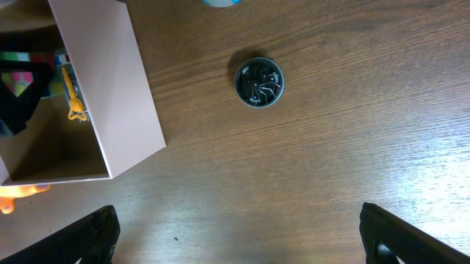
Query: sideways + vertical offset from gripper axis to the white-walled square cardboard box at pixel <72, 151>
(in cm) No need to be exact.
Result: Left 26 cm and down 12 cm.
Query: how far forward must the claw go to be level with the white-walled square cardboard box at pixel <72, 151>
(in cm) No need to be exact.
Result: 26 cm.
